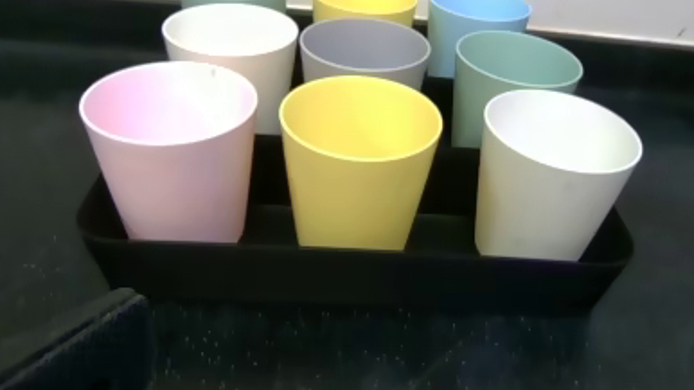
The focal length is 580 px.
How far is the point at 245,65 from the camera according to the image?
0.322m

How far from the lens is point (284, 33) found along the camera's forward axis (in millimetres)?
358

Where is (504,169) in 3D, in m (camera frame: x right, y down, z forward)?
(0.075, -0.012, 0.271)

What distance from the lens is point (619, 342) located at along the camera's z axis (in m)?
0.290

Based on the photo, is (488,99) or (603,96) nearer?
(488,99)

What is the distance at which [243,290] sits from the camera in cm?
28.8

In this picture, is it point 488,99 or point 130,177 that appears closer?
point 130,177

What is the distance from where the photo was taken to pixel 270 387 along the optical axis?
10.29 inches

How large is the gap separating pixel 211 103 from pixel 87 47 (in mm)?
250

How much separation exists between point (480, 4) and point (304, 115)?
21.9 centimetres

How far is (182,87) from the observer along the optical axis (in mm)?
301

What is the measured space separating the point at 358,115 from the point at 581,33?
294mm

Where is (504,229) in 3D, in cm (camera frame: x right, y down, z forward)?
(8.0, 1.7, 29.1)

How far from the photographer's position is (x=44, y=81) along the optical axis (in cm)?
45.2

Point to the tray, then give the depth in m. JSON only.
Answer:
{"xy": [358, 274], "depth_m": 0.279}

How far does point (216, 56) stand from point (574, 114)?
0.195m

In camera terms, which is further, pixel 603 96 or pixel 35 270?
pixel 603 96

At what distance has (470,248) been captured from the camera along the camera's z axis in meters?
0.335
